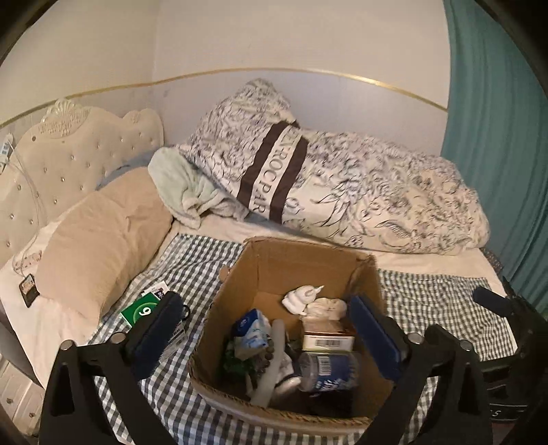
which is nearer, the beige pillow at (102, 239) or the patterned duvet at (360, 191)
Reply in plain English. Out of the beige pillow at (102, 239) and the patterned duvet at (360, 191), closest to the camera is the beige pillow.
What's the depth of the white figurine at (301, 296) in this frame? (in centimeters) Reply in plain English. From where the picture was taken, the white figurine at (301, 296) is about 38.4 cm away.
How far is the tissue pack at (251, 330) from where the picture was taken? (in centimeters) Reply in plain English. The tissue pack at (251, 330) appears at a camera distance of 28.8 cm.
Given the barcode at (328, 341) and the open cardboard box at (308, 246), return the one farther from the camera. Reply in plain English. Between the barcode at (328, 341) and the open cardboard box at (308, 246), the more distant from the lens is the open cardboard box.
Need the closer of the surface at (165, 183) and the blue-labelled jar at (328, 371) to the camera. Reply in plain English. Checking the surface at (165, 183) against the blue-labelled jar at (328, 371), the one with less depth is the blue-labelled jar at (328, 371).
